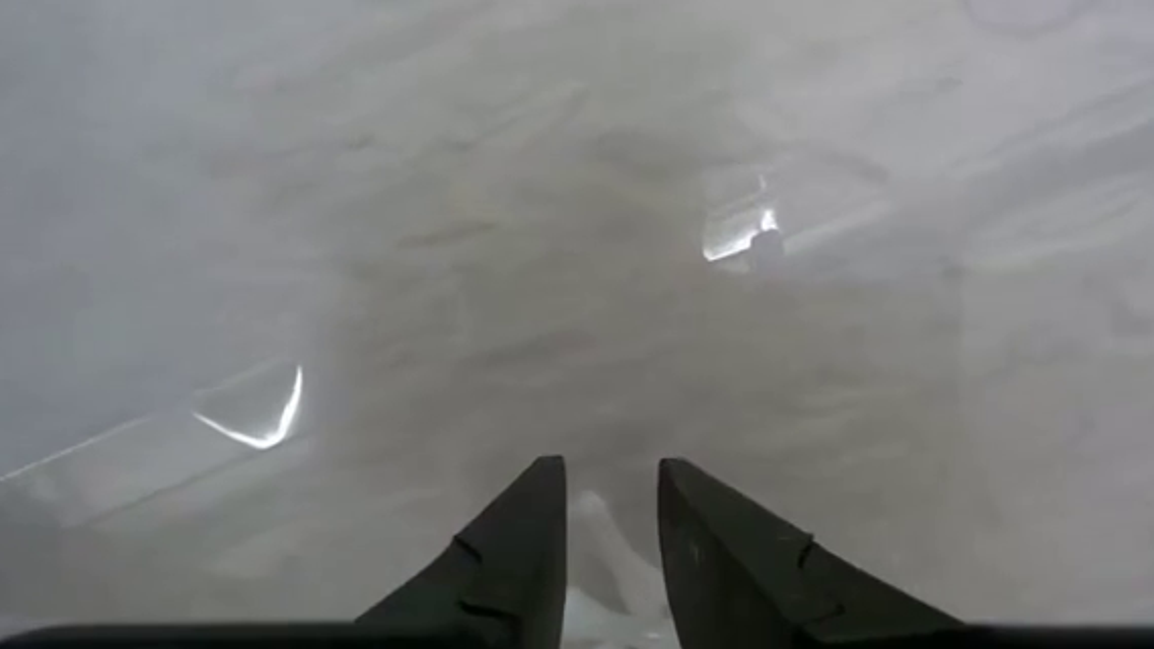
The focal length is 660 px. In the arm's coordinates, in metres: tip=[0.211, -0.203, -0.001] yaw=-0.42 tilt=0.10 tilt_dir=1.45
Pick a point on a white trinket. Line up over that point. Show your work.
White trinket: at (633, 589)
Spot straight below the gripper: (612, 471)
Error right in the picture ≈ 0.004 m
Error up in the picture ≈ -0.023 m
Picture right, in the arm's axes = (cos(yaw), sin(yaw)) = (cos(-0.42), sin(-0.42)) = (0.913, -0.408)
Picture up, in the arm's axes = (-sin(yaw), cos(yaw)) = (0.408, 0.913)
Move = error right · picture right + error up · picture up = 0.004 · (0.913, -0.408) + (-0.023) · (0.408, 0.913) = (-0.006, -0.023) m
Goal = tip + move = (0.211, -0.203) + (-0.006, -0.023) = (0.205, -0.226) m
Distance to move = √((-0.006)² + (-0.023)²) = 0.024 m
Lined up before moving (within 0.02 m)? 0.024 ≥ 0.02, so no
